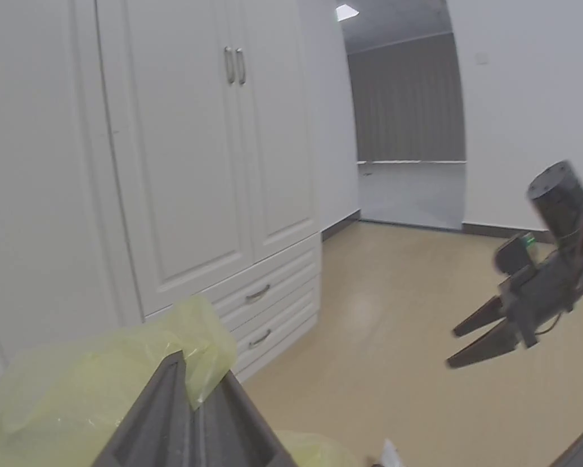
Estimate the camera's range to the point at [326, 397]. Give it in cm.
I'd say 95.6 centimeters.
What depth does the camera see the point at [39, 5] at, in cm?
The camera is 31.3 centimeters from the point at [39, 5].
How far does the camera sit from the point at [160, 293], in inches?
Roughly 26.1 inches.
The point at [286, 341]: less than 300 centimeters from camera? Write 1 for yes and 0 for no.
1
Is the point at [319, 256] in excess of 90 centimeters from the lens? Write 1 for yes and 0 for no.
1
